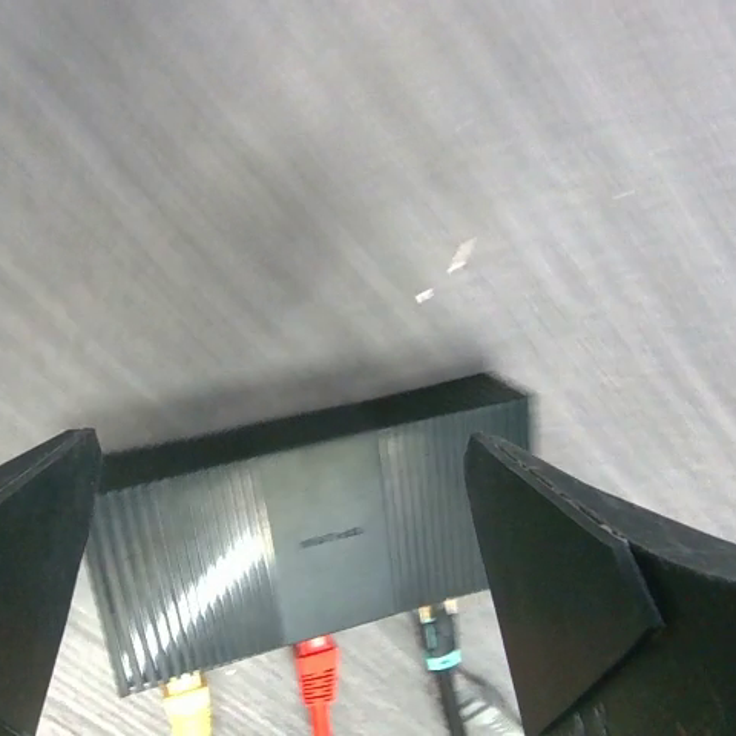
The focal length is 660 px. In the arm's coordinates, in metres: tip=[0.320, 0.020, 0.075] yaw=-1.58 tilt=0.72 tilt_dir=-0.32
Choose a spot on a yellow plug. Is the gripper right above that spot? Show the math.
Yellow plug: pixel (186, 696)
Going straight down, the gripper lands at: (230, 390)
Gap right in the picture ≈ -0.018 m
Gap up in the picture ≈ -0.095 m
Picture right, in the arm's axes = (cos(yaw), sin(yaw)) = (cos(-1.58), sin(-1.58)) = (-0.009, -1.000)
Picture up, in the arm's axes = (-sin(yaw), cos(yaw)) = (1.000, -0.009)
Move = gap right · picture right + gap up · picture up = -0.018 · (-0.009, -1.000) + (-0.095) · (1.000, -0.009) = (-0.095, 0.019) m
Target = tip + move = (0.320, 0.020) + (-0.095, 0.019) = (0.225, 0.039) m
Length of the move = √((-0.095)² + 0.019²) = 0.097 m
Lined up (within 0.02 m)? 0.097 ≥ 0.02, so no
